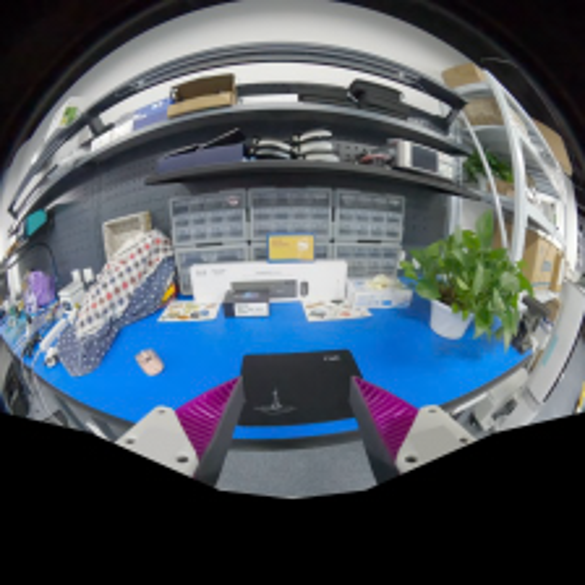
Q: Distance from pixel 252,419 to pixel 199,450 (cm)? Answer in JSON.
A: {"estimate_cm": 33.2}
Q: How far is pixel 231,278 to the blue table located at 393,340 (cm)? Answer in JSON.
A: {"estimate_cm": 54.3}
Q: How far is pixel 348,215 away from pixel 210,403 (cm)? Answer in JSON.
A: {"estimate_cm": 76.3}
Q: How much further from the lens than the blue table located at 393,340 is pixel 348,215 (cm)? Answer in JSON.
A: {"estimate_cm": 18.1}
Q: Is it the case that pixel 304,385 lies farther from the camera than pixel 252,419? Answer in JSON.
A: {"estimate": true}
